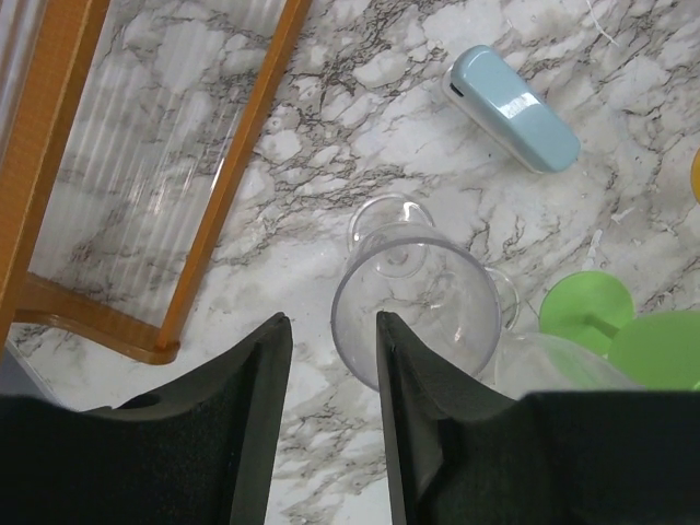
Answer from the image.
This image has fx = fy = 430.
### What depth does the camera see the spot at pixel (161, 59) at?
0.320 m

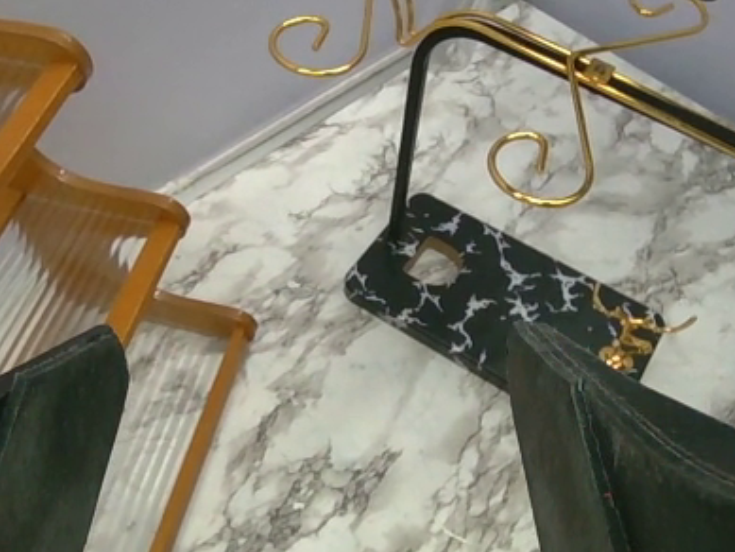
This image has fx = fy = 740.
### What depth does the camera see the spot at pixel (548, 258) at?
0.698 m

